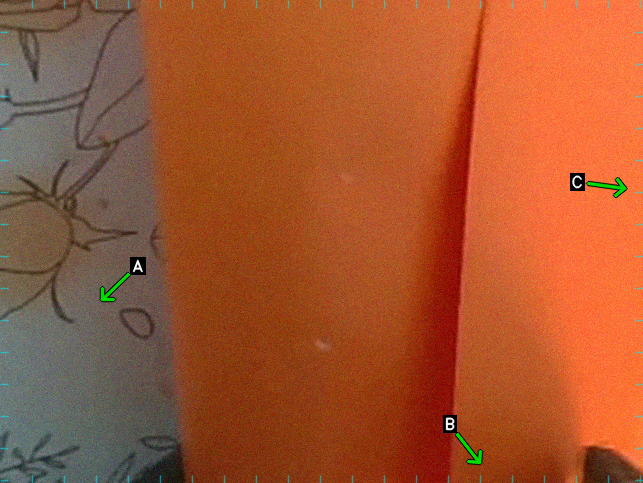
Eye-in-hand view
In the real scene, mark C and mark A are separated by 3.1 in, point to point.
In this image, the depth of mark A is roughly 5.3 in.
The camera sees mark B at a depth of 5.6 in.
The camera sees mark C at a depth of 5.8 in.
